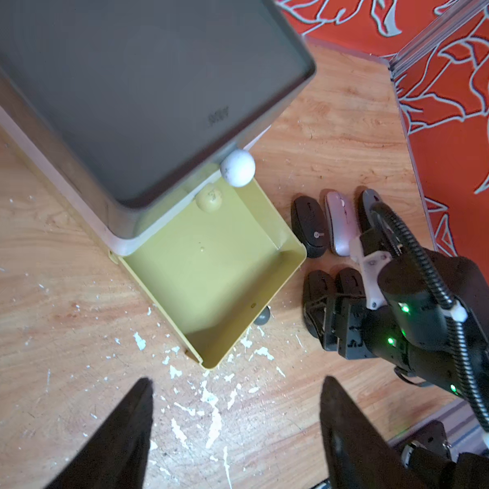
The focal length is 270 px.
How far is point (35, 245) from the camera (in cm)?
30.4
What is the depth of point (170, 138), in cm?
16.5
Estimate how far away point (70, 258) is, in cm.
31.6
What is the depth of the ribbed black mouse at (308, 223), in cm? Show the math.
True size ≈ 10.0 cm
Edges: (303, 195), (315, 257)
Size in pixels = √((315 - 303)² + (257 - 195)²) = 63 px
Depth = focal length · true size / size in pixels = 270 · 10.0 / 63 = 42.9 cm
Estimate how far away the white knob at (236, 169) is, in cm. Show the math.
True size ≈ 2.7 cm
Edges: (225, 179), (252, 157)
Size in pixels = √((252 - 225)² + (179 - 157)²) = 35 px
Depth = focal length · true size / size in pixels = 270 · 2.7 / 35 = 20.8 cm
